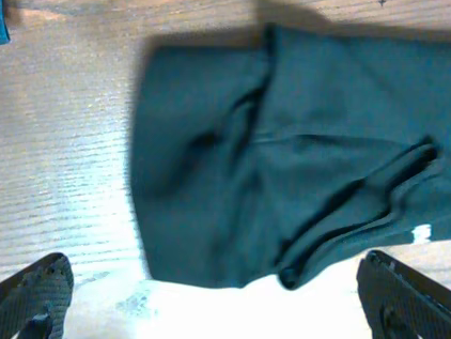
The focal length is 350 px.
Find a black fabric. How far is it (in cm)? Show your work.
Position in the image: (322, 142)
Edge pixels: (343, 37), (343, 259)
Size in pixels = 259 - 37 = 222 px
Real size ≈ 17.5 cm
Distance = focal length * real size / size in pixels = 350 * 17.5 / 222 = 27.6 cm
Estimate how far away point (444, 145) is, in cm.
27.6
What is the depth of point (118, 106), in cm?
23.5
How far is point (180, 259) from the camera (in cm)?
26.7
